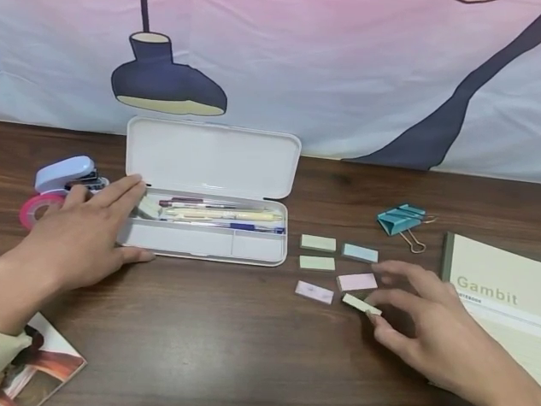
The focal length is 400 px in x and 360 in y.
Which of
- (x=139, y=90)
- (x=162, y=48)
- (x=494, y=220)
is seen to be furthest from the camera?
(x=494, y=220)

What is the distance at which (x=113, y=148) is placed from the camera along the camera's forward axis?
1.687ft

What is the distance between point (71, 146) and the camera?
503 millimetres

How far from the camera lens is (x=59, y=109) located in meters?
0.456

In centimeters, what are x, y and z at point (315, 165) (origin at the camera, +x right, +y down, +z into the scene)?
(6.2, -5.9, 57.7)

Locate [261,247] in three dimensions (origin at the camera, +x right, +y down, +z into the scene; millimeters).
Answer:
(-12, 58, 475)

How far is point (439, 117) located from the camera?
447 mm

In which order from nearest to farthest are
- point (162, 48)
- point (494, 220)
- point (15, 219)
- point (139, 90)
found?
1. point (162, 48)
2. point (139, 90)
3. point (15, 219)
4. point (494, 220)

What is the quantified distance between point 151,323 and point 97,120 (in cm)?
27.5

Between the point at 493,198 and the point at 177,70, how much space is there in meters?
0.475

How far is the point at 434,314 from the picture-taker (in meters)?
0.371

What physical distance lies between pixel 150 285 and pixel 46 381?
13.8 centimetres

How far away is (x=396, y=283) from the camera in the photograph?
1.507 ft

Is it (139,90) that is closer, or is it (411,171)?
(139,90)

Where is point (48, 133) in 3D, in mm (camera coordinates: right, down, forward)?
(-294, -102, 508)

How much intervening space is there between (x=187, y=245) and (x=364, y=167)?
0.286m

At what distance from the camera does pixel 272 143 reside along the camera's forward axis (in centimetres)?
47.6

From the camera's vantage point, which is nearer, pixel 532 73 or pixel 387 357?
pixel 532 73

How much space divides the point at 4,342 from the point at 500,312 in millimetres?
516

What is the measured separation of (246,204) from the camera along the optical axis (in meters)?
0.500

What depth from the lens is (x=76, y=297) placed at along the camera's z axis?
41.4 cm

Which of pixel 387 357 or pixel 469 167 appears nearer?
pixel 387 357

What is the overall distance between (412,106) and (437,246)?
211 millimetres
